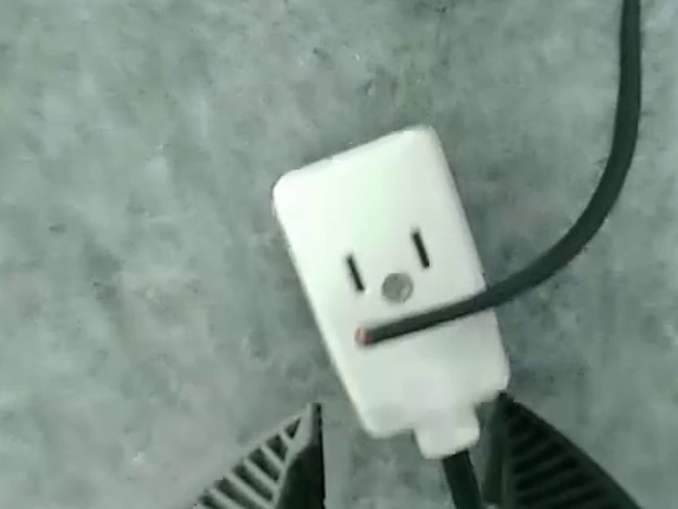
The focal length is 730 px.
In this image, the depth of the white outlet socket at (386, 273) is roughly 12.7 centimeters.
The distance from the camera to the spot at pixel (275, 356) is 14.7 centimeters.
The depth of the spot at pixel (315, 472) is 11.5 centimeters.
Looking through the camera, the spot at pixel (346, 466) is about 14.3 centimeters away.
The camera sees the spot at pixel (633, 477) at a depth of 14.0 centimeters.
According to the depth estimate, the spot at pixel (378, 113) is 15.2 centimeters from the camera.
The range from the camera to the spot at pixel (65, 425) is 14.8 centimeters.
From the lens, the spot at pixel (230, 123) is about 15.4 centimeters away.
